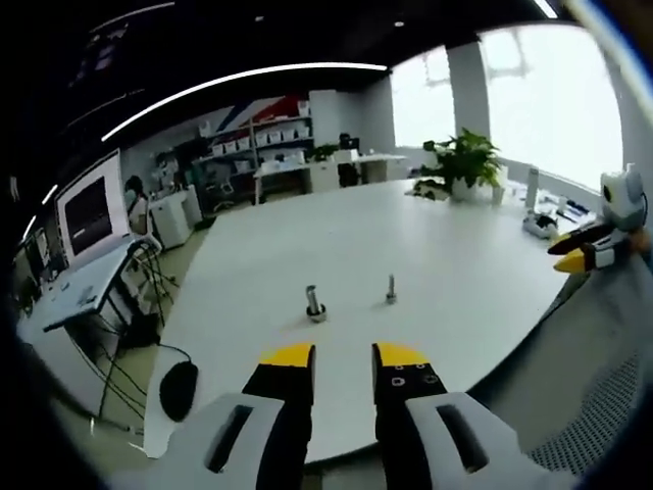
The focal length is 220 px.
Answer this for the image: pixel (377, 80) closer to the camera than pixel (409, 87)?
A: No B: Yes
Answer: A: No
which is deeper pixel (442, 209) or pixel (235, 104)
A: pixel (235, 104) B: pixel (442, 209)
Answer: A: pixel (235, 104)
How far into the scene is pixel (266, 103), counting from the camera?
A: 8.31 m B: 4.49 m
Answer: B: 4.49 m
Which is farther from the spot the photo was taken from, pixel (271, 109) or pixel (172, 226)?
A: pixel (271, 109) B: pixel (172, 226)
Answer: A: pixel (271, 109)
